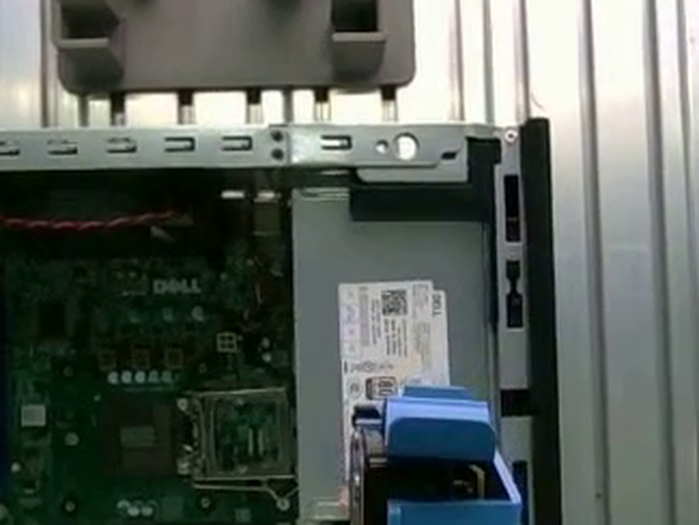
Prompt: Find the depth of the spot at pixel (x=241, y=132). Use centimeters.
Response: Approximately 33 centimeters.

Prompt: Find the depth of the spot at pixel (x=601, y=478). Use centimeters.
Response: Approximately 49 centimeters.

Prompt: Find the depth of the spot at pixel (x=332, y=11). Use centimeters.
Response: Approximately 49 centimeters.

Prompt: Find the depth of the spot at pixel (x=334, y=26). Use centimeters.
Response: Approximately 50 centimeters.

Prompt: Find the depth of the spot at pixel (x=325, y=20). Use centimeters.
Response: Approximately 51 centimeters.

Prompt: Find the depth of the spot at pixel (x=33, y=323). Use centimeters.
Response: Approximately 47 centimeters.

